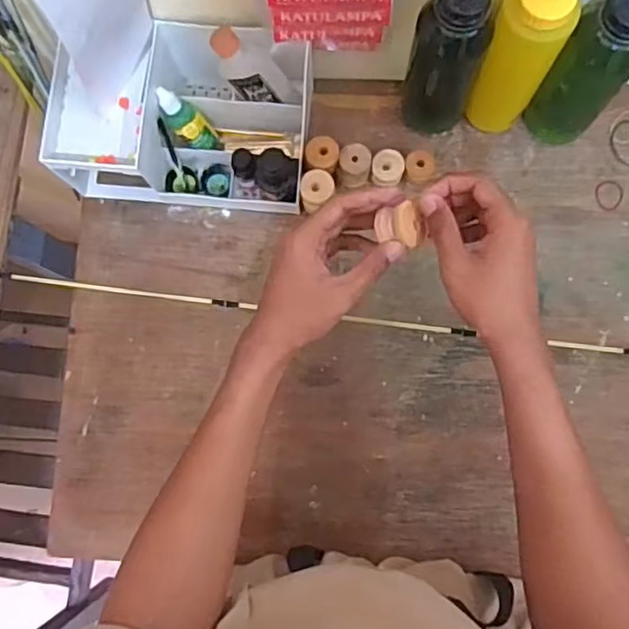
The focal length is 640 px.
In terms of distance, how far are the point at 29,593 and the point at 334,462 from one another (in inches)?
41.52

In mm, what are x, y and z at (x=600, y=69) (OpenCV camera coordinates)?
(233, -200, 521)

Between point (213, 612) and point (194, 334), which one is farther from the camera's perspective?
point (194, 334)

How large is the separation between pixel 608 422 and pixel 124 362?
0.475 metres

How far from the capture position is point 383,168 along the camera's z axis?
0.635 m

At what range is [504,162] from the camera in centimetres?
64.5

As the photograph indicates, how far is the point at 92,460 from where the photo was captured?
62.3 centimetres

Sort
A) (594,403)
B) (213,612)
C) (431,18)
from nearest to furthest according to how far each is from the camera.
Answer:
(213,612) → (431,18) → (594,403)

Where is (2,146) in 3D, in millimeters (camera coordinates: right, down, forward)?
(-288, -155, 587)

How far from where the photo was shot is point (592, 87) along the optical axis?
546 mm

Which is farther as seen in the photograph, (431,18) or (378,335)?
(378,335)

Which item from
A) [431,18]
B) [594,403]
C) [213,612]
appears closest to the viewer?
[213,612]

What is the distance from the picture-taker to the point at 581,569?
0.386 metres

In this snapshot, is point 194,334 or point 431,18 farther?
point 194,334

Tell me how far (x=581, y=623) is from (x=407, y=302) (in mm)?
329

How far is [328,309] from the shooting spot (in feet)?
1.508

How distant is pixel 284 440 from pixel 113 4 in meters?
0.398

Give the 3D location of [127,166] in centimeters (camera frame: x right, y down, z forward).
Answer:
(-16.9, -13.4, 57.6)

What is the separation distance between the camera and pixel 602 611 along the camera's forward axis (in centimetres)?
37.5

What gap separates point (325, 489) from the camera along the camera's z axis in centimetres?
61.3

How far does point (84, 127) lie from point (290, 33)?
21.1 cm

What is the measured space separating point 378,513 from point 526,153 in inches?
15.30

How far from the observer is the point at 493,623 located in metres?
0.481
